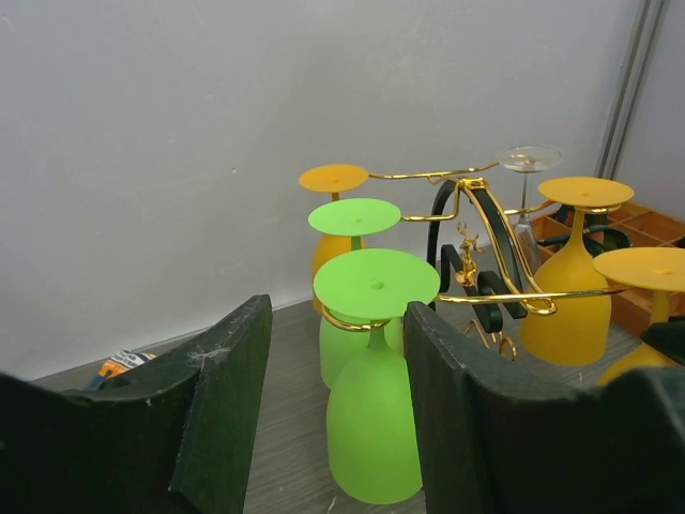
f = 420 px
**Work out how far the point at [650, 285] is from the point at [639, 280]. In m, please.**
About 0.009 m

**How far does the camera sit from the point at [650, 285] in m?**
About 0.229 m

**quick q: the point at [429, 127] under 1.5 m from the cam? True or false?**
True

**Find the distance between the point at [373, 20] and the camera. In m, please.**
About 0.548 m

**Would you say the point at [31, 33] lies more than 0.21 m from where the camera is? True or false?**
True

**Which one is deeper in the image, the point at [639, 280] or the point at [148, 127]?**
The point at [148, 127]

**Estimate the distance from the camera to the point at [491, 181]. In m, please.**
About 0.754 m

